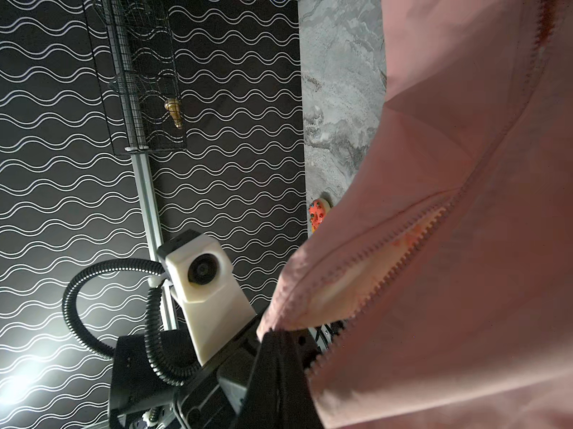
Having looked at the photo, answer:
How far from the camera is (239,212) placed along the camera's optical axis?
64.8 centimetres

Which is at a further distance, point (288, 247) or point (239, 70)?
point (288, 247)

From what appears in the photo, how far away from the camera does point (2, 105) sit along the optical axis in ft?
1.459

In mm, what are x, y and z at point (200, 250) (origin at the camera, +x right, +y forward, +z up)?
(-55, 150, -21)

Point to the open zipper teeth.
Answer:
[403, 260]

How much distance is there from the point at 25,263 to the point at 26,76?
1.201 ft

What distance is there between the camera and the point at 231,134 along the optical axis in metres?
0.602

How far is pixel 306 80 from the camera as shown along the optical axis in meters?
0.541

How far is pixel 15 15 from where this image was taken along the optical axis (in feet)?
1.408

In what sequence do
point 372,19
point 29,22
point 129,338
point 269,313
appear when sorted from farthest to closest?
point 29,22, point 372,19, point 129,338, point 269,313

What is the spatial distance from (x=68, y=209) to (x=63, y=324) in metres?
0.263

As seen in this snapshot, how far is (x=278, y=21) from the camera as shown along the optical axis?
58.7 cm

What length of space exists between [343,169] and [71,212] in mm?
594

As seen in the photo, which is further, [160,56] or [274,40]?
[274,40]

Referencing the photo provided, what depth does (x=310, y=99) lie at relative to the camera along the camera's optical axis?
0.535 m

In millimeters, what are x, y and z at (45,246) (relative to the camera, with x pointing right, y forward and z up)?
(-534, 511, -66)

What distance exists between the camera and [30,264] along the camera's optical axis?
0.507 metres

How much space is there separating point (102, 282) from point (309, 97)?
638mm
